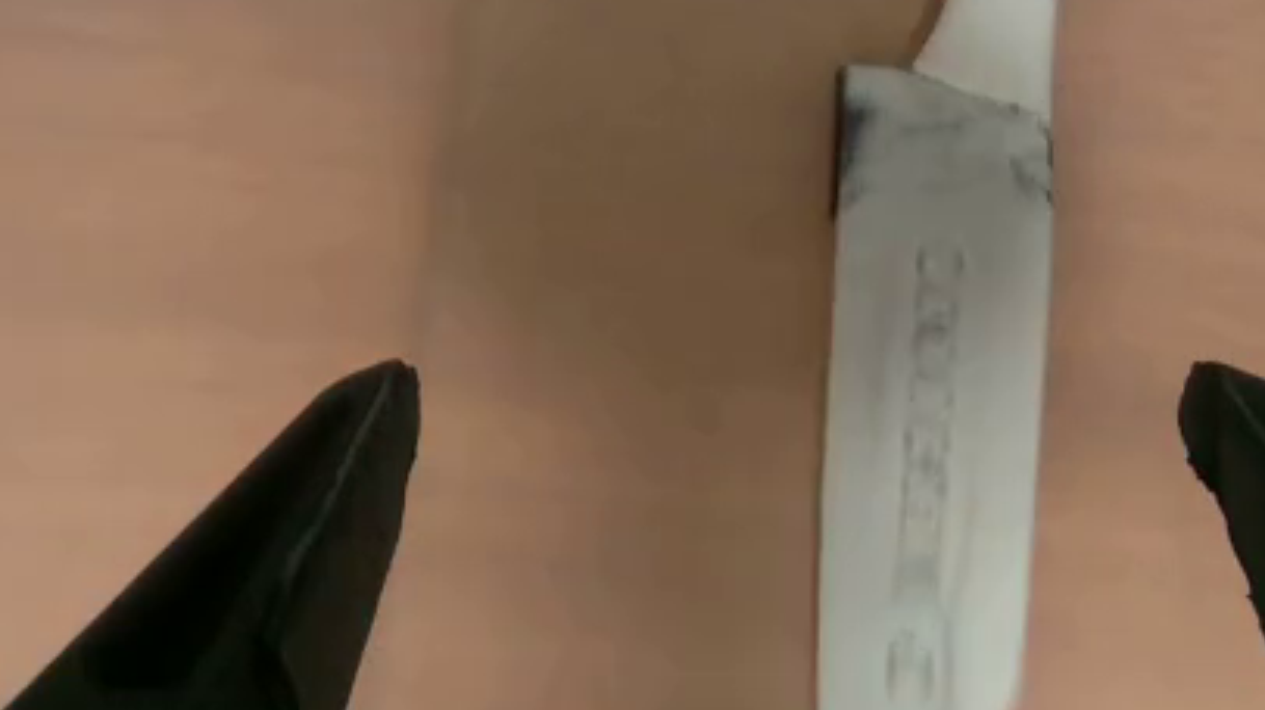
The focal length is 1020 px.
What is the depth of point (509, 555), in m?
0.229
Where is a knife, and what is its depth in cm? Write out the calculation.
Position in the image: (939, 478)
Edges: (829, 365), (1041, 377)
Apparent span = √((1041 − 829)² + (377 − 365)²) = 212 px
True span ≈ 4.7 cm
Distance = focal length × true span / apparent span = 1020 × 4.7 / 212 = 22.6 cm
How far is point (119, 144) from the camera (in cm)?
23.9
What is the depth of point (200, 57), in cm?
24.2
